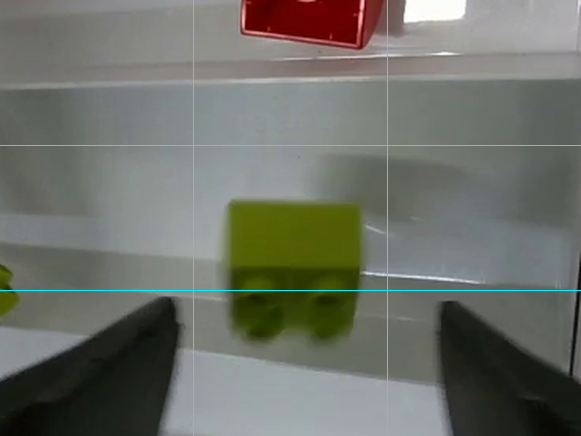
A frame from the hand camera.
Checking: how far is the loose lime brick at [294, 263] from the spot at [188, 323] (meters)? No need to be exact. 0.10
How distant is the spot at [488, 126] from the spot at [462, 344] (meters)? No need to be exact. 0.07
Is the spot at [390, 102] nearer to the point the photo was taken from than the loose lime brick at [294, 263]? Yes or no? no
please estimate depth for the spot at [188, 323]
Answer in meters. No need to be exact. 0.22
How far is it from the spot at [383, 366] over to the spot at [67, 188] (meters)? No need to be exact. 0.13
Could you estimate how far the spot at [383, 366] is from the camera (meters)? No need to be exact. 0.20
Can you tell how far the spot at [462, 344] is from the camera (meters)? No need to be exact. 0.12
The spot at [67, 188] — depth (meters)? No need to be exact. 0.22
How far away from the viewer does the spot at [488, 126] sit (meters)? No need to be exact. 0.16
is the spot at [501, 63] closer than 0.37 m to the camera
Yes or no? yes
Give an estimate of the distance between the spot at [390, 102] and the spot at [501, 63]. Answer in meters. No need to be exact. 0.03
